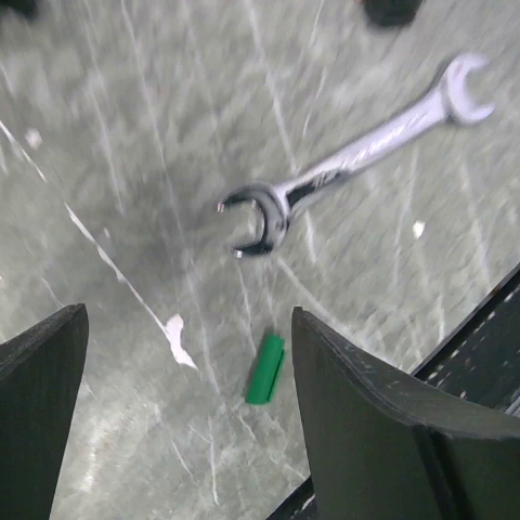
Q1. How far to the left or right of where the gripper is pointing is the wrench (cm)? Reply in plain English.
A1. Looks like 16.3 cm right.

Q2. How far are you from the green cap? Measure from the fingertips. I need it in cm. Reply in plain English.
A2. Around 14.0 cm, I'd say.

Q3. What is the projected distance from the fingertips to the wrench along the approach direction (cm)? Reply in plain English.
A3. The wrench: 19.7 cm.

